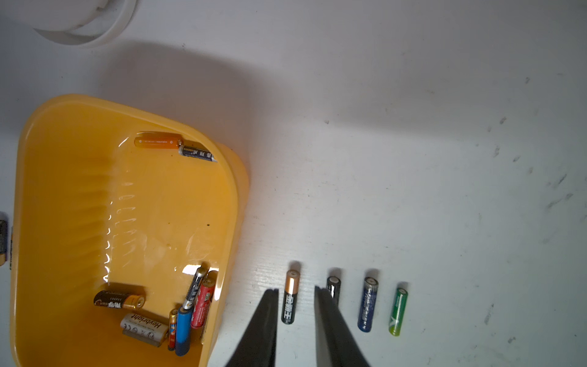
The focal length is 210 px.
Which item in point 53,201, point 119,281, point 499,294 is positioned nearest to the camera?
point 53,201

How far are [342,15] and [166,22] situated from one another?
0.524ft

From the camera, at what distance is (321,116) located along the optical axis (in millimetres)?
190

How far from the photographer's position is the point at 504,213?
18.8 centimetres

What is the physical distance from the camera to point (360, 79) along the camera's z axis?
183 millimetres

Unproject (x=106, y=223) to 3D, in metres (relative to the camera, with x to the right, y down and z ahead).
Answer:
(-0.194, 0.040, 0.214)

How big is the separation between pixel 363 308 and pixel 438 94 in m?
0.194

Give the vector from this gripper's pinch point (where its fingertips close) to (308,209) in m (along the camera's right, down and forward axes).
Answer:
(0.015, -0.026, 0.106)

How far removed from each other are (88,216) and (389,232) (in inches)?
11.48

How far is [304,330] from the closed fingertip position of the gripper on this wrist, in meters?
0.157

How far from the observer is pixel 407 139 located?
186 mm

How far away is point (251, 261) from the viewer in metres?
0.213

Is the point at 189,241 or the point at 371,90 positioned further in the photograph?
the point at 189,241

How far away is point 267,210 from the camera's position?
204 mm

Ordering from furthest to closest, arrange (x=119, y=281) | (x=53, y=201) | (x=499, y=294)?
(x=119, y=281)
(x=499, y=294)
(x=53, y=201)

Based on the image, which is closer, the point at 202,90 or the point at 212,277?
the point at 202,90

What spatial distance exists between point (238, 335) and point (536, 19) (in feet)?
1.261

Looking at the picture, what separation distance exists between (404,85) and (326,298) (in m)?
0.178

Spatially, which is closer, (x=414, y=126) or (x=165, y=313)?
(x=414, y=126)

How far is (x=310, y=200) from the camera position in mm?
200

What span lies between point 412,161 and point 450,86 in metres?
0.067

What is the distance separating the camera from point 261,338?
0.067m

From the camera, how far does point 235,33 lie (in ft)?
0.611

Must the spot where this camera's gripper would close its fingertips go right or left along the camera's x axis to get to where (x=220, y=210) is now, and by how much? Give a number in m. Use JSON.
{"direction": "left", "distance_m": 0.073}

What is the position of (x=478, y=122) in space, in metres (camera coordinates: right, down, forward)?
(0.163, -0.049, 0.180)

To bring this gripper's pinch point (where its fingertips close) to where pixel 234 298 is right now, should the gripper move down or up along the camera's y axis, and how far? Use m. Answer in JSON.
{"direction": "down", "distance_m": 0.065}

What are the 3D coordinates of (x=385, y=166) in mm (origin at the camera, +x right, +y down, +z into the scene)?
(86, -14, 191)
